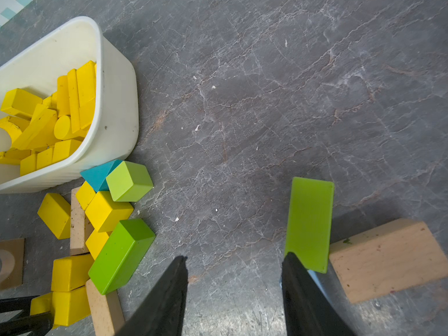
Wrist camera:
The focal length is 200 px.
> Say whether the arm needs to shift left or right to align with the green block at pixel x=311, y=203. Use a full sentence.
To reach the green block at pixel x=311, y=203, the hand has to go right.
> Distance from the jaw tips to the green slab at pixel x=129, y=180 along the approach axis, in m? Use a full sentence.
Counting only the direction the gripper points, the green slab at pixel x=129, y=180 is ahead of the jaw tips by 0.107 m.
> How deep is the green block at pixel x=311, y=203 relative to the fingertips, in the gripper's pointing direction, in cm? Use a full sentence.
Counting only the direction the gripper points, the green block at pixel x=311, y=203 is ahead of the jaw tips by 5.2 cm.
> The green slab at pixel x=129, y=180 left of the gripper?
Yes
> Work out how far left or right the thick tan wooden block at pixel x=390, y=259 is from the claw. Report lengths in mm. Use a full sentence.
The left/right gap between the gripper fingers and the thick tan wooden block at pixel x=390, y=259 measures 98 mm to the right.
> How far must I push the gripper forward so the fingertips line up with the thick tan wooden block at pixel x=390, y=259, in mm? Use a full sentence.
The approach depth from the fingertips to the thick tan wooden block at pixel x=390, y=259 is about 21 mm.
